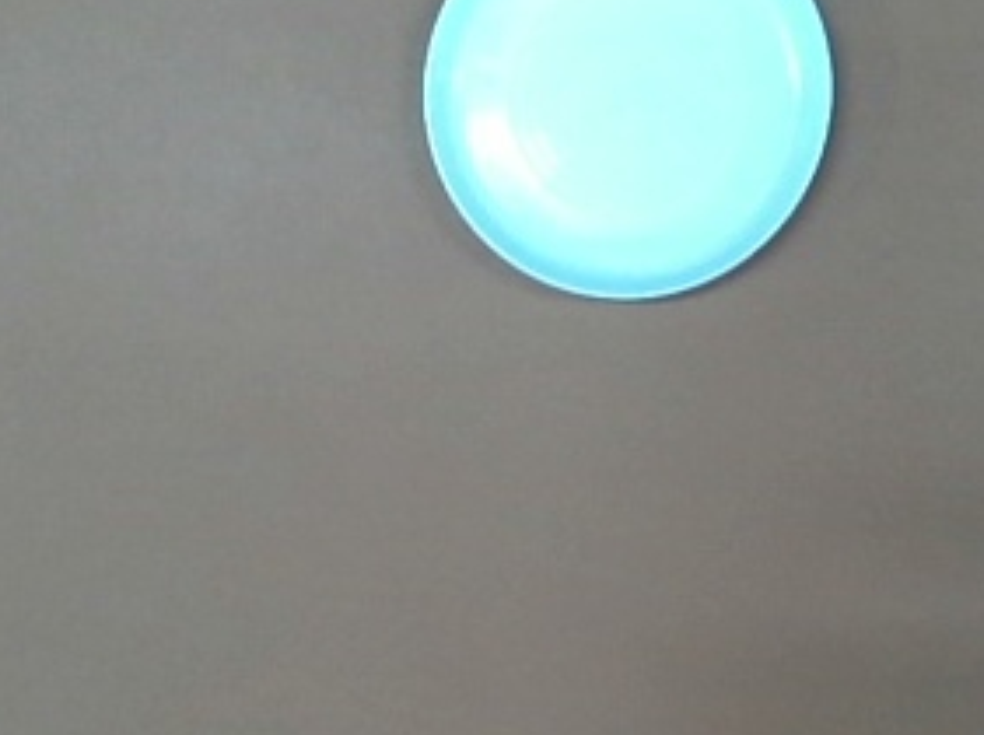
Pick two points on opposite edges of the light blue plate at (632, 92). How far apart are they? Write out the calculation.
Real size ≈ 18.6 cm
Edges: (425, 92), (831, 92)
Apparent size = 831 − 425 = 406 px
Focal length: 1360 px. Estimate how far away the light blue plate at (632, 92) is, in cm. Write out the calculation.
Depth = focal length × real size ÷ apparent size = 1360 × 18.6 ÷ 406 = 62.3 cm
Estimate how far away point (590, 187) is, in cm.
63.5
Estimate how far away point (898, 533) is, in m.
0.652
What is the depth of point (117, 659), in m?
0.687
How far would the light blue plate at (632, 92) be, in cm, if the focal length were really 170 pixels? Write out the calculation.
Depth = focal length × real size ÷ apparent size = 170 × 18.6 ÷ 406 = 7.8 cm
